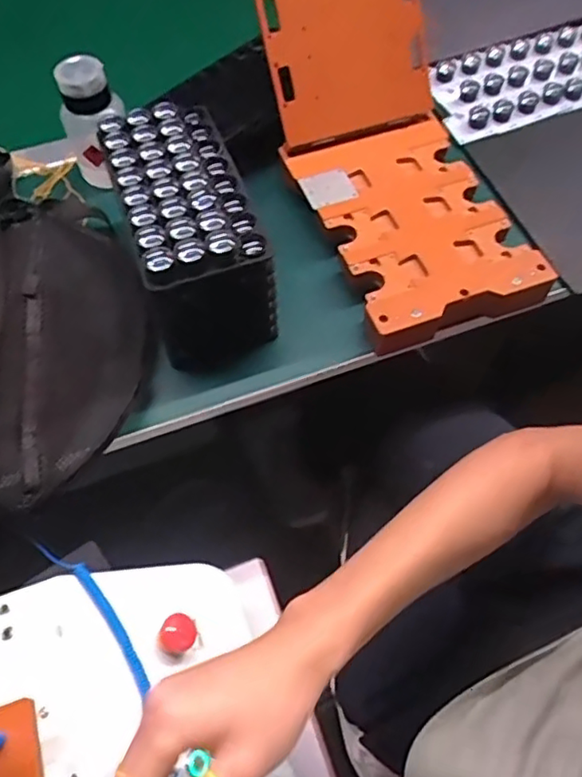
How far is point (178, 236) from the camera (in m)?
0.490
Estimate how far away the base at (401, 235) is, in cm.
60.2
